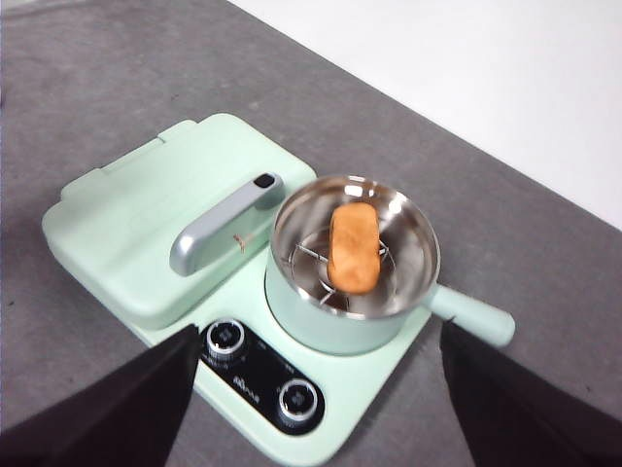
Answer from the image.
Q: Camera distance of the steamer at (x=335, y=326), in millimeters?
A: 369 mm
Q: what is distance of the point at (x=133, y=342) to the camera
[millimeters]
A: 446 mm
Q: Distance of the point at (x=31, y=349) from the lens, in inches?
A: 16.8 in
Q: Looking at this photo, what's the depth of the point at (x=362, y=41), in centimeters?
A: 75.9 cm
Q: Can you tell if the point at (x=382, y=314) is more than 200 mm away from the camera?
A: yes
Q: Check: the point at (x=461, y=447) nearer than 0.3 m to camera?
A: no
